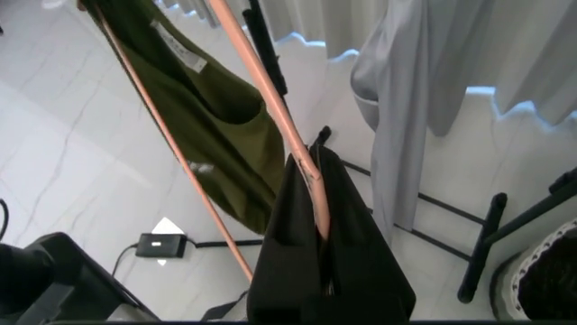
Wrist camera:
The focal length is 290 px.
1. How far back from the lens is the spot at pixel 72,104? Reply in plain English.
Roughly 6.3 ft from the viewpoint.
2. Nearer to camera: the spot at pixel 538,16, or the spot at pixel 51,263? Reply in plain English.
Closer: the spot at pixel 51,263
3. Need the farther of the spot at pixel 129,225 and the spot at pixel 228,286 from the camera. Reply in plain English.
Farther: the spot at pixel 129,225
4. Out of the spot at pixel 136,162 and the spot at pixel 361,151, which is closer in? Reply in plain English.
Closer: the spot at pixel 361,151
5. What is the Euclidean distance between the spot at pixel 72,104 and the spot at pixel 129,225? Reply in plain English.
I'd say 3.7 ft.
